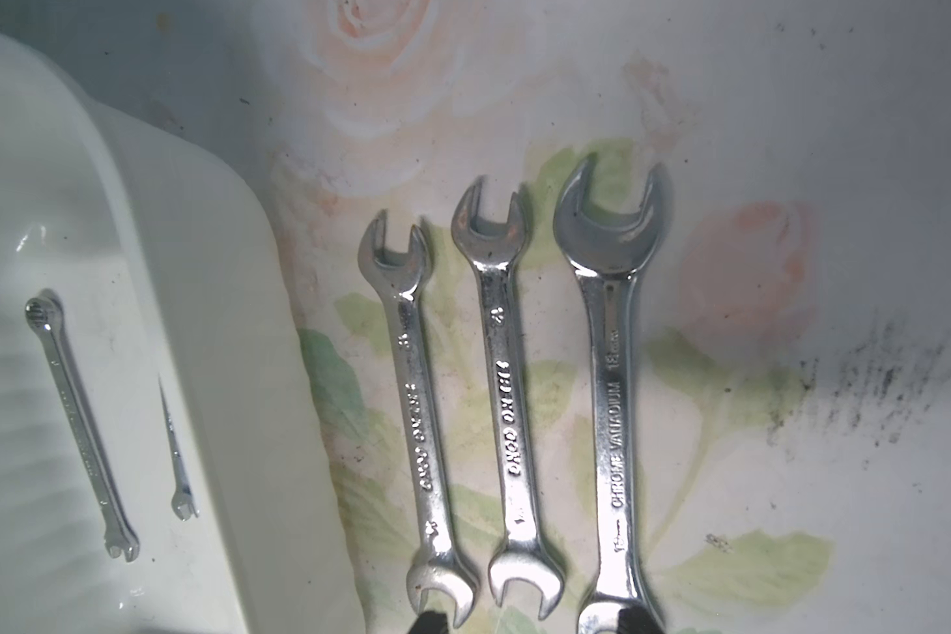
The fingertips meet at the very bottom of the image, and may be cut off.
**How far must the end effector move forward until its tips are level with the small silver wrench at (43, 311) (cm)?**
Approximately 12.7 centimeters

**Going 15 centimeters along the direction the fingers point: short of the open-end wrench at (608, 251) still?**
No

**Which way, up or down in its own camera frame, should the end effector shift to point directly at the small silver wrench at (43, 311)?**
Up

